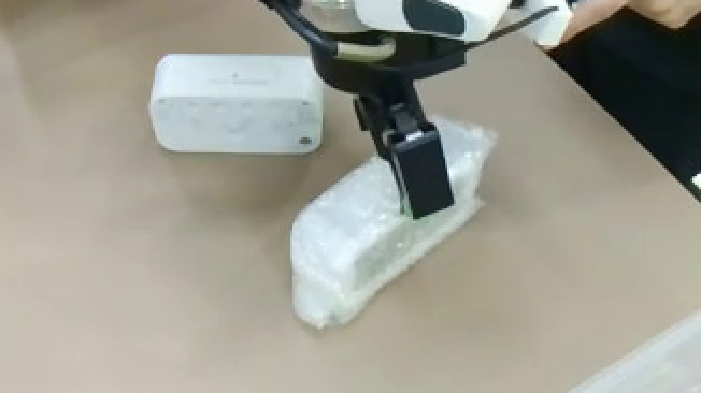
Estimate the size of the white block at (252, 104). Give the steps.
True size ≈ 13.3 cm
Opposite edges: (151, 102), (321, 106)
Apparent size = √((321 − 151)² + (106 − 102)²) = 170 px
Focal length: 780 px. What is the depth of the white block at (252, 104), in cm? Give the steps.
Depth = focal length × true size / apparent size = 780 × 13.3 / 170 = 61.0 cm
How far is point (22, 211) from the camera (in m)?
0.570
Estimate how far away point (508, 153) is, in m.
0.665
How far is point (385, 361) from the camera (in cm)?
53.5
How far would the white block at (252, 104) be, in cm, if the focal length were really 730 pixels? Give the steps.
Depth = focal length × true size / apparent size = 730 × 13.3 / 170 = 57.1 cm
